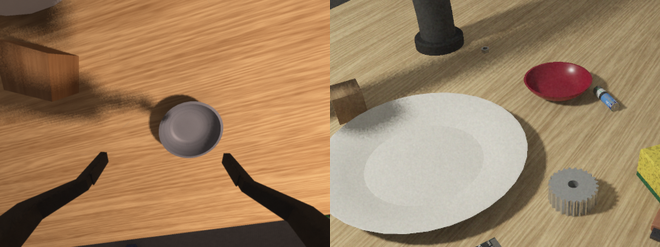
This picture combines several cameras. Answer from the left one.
Q: camera to the cube seen at (38, 70) distance pls
A: 0.06 meters
B: 0.01 meters
C: 0.12 meters
D: 0.03 meters
A: C
Q: Can you tell how far the bowl seen at (191, 129) is from the camera?
A: 0.06 meters
B: 0.18 meters
C: 0.09 meters
D: 0.13 meters
A: B
Q: Can you tell how far the surface at (158, 57) is from the camera?
A: 0.30 meters
B: 0.07 meters
C: 0.15 meters
A: C
Q: what depth is the surface at (189, 144) at
A: 0.09 meters
B: 0.02 meters
C: 0.19 meters
D: 0.04 meters
A: C
